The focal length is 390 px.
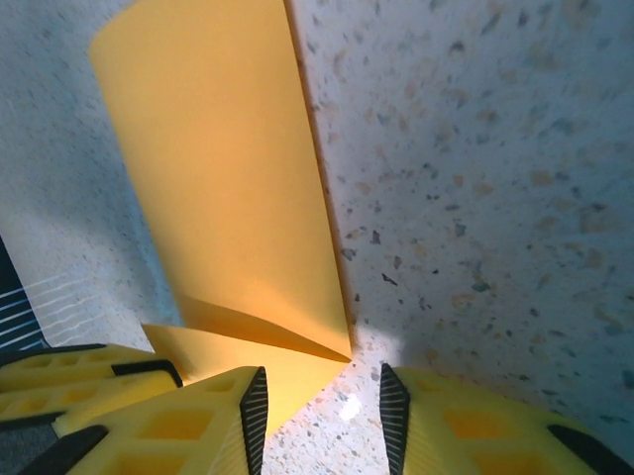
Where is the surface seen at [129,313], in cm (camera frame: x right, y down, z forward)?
(-11.6, 4.4, 23.6)

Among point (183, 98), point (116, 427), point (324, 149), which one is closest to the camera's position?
point (116, 427)

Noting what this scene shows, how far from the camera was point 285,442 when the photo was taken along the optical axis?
15.2 centimetres

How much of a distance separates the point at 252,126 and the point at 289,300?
0.050 meters

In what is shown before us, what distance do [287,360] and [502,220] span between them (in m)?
0.081

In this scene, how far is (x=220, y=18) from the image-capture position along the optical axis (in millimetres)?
95

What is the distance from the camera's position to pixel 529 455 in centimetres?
5.6

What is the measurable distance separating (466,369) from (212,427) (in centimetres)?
5.3

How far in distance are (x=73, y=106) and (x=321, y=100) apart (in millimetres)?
159

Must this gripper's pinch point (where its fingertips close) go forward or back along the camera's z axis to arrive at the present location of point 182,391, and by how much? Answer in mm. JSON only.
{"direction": "back", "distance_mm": 18}

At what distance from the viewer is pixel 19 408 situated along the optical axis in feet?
0.386

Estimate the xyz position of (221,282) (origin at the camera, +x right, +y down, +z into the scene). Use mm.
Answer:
(-34, 14, 136)

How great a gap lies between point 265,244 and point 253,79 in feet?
0.145

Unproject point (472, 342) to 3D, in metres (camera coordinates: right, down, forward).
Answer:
(0.031, 0.021, 0.079)

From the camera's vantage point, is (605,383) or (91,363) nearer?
(605,383)

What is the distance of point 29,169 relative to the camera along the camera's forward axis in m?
0.289

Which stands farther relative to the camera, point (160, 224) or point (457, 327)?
point (160, 224)

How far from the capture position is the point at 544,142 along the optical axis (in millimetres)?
59

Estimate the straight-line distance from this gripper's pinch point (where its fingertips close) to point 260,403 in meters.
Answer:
0.016

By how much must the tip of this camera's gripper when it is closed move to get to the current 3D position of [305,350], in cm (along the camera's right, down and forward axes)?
(-0.5, -0.2, 2.4)

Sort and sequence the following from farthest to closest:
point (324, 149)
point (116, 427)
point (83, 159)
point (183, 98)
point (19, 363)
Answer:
point (83, 159)
point (19, 363)
point (183, 98)
point (324, 149)
point (116, 427)

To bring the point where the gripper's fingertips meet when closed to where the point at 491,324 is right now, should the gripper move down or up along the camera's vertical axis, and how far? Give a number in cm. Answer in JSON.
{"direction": "up", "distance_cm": 1.9}

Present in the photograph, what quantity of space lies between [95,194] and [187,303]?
0.093 m

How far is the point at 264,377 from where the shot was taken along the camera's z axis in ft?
0.300

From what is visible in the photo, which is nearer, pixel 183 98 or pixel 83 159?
pixel 183 98

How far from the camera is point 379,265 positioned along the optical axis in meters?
0.089

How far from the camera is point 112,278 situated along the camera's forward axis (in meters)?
0.236
